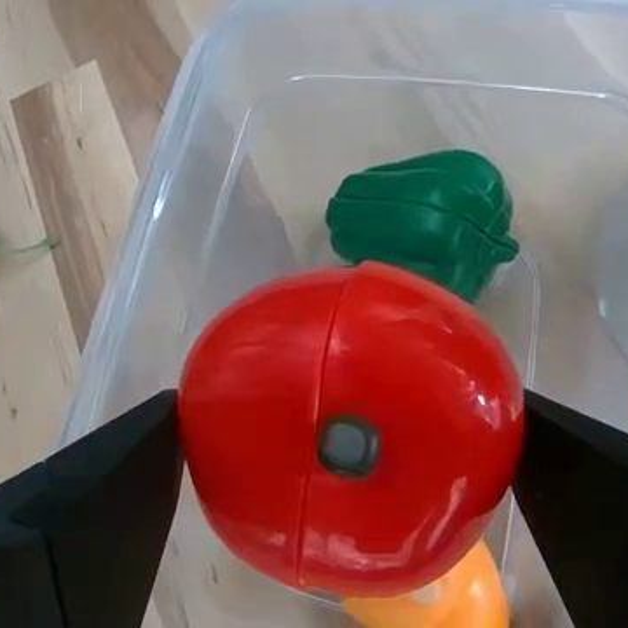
Suppose the tupperware is slid to the right in the camera's view while the gripper stays still. Relative to the gripper, is the tupperware moving toward it or away from it?

away from it

With the origin at the green toy pepper at <421, 210> and x increasing to the right in the image, is the tupperware's x coordinate positive or negative?

positive

